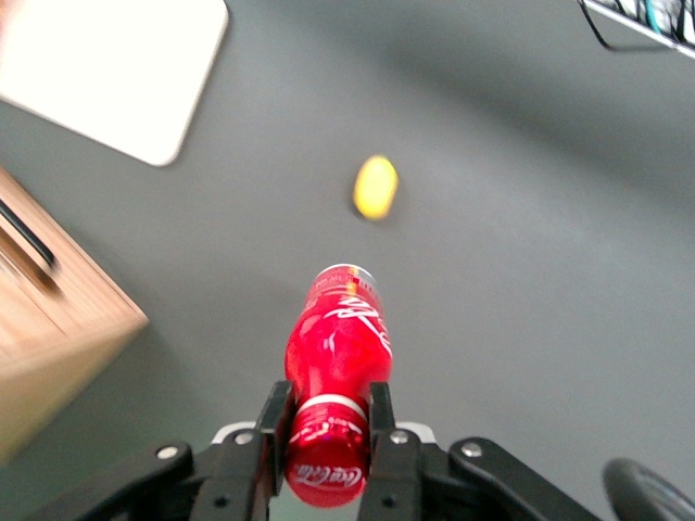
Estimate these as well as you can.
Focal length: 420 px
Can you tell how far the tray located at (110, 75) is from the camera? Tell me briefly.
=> Maybe 62.4 centimeters.
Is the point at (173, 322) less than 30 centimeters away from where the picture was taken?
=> No
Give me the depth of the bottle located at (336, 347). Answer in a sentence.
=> It's 16.1 centimeters away.
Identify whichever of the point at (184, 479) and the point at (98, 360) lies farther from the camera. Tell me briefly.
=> The point at (98, 360).
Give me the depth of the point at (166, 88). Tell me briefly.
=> Around 62.3 centimeters.
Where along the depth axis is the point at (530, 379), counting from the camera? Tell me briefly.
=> 64.2 centimeters from the camera.
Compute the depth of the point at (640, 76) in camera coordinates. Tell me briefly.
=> 60.2 centimeters, roughly.
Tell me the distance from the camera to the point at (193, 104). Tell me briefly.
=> 62.4 centimeters, roughly.
